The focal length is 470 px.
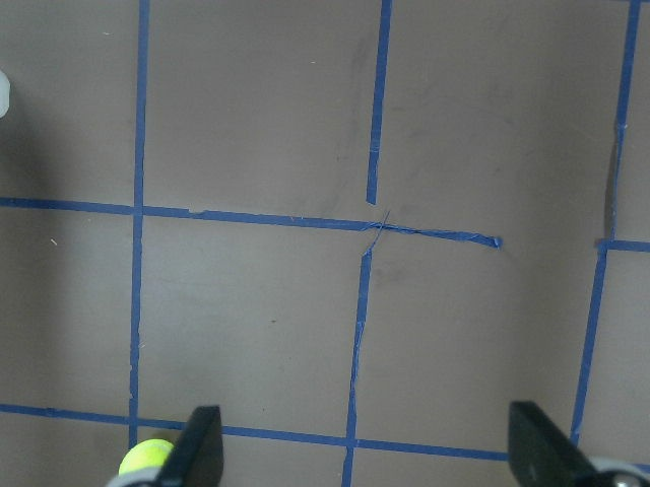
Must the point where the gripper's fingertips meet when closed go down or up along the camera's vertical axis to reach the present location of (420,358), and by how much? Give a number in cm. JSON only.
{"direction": "down", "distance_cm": 6.3}

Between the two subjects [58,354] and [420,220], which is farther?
[58,354]

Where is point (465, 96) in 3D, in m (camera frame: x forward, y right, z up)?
(0.464, 0.137, 0.146)

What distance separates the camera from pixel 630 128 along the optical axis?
1.504 ft

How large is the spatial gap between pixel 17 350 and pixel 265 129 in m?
0.373

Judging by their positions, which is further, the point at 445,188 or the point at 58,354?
the point at 58,354

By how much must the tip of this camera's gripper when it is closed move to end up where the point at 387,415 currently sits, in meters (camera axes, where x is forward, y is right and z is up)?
(0.351, 0.054, -0.127)

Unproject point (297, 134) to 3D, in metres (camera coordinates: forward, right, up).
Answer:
(0.479, -0.030, 0.112)

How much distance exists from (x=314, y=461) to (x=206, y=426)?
43.5 centimetres

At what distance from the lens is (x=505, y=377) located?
49.8cm

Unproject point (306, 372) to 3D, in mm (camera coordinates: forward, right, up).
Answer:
(510, -22, -139)

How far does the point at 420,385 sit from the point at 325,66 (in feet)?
1.132

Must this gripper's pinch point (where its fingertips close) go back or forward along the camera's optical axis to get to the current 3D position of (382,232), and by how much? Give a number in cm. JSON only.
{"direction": "forward", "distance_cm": 32.6}

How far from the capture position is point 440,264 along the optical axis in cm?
48.7

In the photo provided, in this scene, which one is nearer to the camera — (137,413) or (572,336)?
(572,336)

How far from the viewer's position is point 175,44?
1.555ft

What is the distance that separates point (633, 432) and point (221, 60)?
578 mm

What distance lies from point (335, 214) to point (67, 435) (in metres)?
0.398

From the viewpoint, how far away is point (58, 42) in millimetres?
481

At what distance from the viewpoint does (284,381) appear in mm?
513

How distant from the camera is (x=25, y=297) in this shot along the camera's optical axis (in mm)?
518

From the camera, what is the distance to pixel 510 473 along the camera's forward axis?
51.1 centimetres

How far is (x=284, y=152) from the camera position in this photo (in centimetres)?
48.2

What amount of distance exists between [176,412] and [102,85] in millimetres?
359

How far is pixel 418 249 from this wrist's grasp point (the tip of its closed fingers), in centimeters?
34.0
